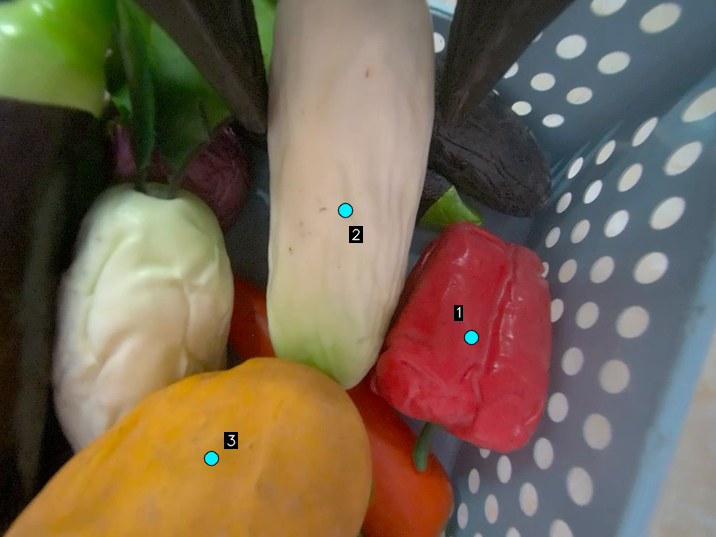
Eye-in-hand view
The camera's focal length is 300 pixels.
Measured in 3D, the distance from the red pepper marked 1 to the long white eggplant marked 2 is 5.3 centimeters.
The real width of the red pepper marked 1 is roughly 5.0 centimeters.
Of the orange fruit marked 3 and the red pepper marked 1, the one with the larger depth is the red pepper.
